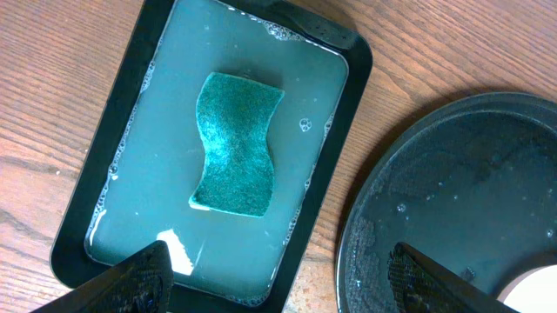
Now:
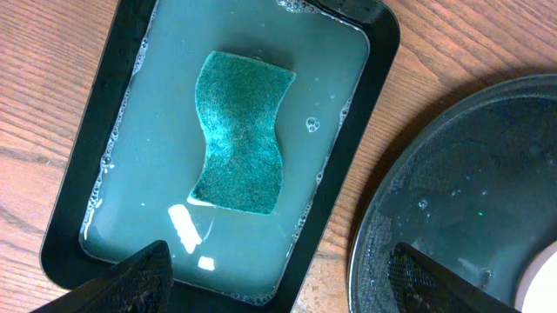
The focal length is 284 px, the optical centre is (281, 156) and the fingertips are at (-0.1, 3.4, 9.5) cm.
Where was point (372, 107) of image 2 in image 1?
[351, 121]
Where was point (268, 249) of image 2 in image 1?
[261, 252]
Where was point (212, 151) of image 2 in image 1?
[211, 160]
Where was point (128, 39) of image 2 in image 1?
[138, 62]
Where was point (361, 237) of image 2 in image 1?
[346, 239]
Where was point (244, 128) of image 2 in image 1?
[239, 138]
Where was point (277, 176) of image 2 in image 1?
[269, 182]
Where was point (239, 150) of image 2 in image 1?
[235, 158]
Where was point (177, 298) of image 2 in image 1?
[176, 299]
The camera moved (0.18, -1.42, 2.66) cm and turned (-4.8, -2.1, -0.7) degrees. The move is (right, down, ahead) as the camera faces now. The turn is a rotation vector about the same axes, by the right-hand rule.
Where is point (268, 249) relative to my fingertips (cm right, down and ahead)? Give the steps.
Same point in image 1: (261, 252)
Lens distortion: small
Corrected for the turn = (261, 252) rotated by (4.8, 2.1, 0.7) degrees = (271, 226)
Parallax in y = 226 - 249 = -23 px
Pixels from centre = 226 - 156 = 70 px
Depth = (focal length · move down - pixels from centre · move ahead) / parallax = (284 · (-1.42) - 70 · 2.66) / (-23) = (-403.28 - 186.2) / (-23) = -589.48 / (-23) = 25.6 cm
Right of the camera = (x - centre x) · depth / focal length = (268 - 281) · 25.6 / 284 = -1.2 cm
Down from the camera = (y - centre y) · depth / focal length = (249 - 156) · 25.6 / 284 = 8.4 cm
From the fingertips = (right, down, depth) - fingertips = (-1.2, 8.4, 25.6) - (-0.1, 3.4, 9.5) = (-1.1, 5.0, 16.1) cm
Between the fingers? no
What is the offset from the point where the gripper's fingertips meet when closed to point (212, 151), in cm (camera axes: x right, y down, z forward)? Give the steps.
Same point in image 1: (211, 160)
Lens distortion: small
Corrected for the turn = (211, 160) rotated by (4.8, 2.1, 0.7) degrees = (222, 135)
Parallax in y = 135 - 151 = -16 px
Pixels from centre = 135 - 156 = -21 px
Depth = (focal length · move down - pixels from centre · move ahead) / parallax = (284 · (-1.42) - (-21) · 2.66) / (-16) = (-403.28 - (-55.86)) / (-16) = -347.42 / (-16) = 21.7 cm
Right of the camera = (x - centre x) · depth / focal length = (212 - 281) · 21.7 / 284 = -5.3 cm
Down from the camera = (y - centre y) · depth / focal length = (151 - 156) · 21.7 / 284 = -0.4 cm
From the fingertips = (right, down, depth) - fingertips = (-5.3, -0.4, 21.7) - (-0.1, 3.4, 9.5) = (-5.2, -3.8, 12.2) cm
Between the fingers? no
